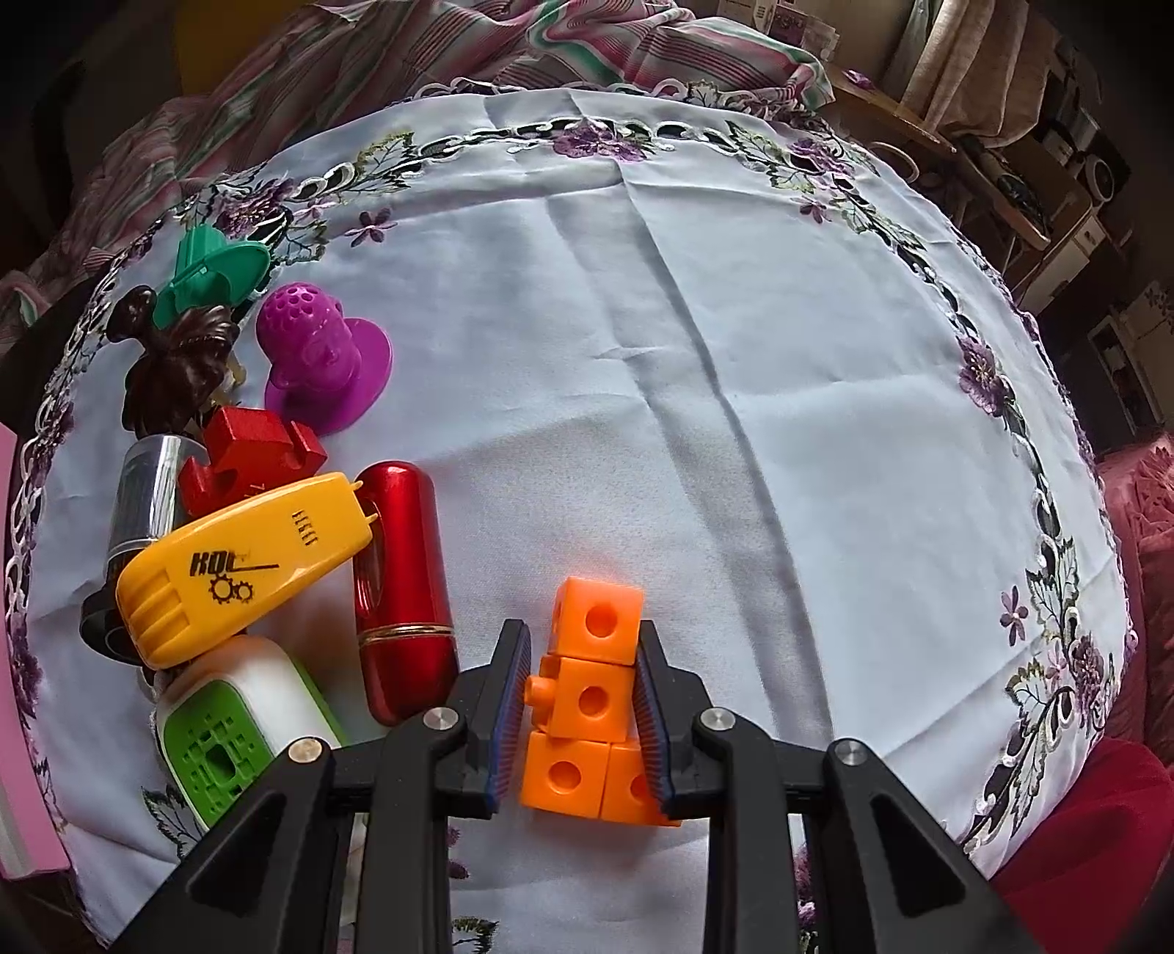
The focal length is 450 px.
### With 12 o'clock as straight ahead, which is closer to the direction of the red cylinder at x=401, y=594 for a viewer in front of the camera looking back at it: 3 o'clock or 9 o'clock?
3 o'clock

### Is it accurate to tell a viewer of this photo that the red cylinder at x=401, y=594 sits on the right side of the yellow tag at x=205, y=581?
yes

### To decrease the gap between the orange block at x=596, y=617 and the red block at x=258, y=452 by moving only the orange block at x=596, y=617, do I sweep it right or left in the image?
left

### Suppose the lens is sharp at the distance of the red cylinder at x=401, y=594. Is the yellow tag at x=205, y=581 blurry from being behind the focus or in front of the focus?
in front of the focus

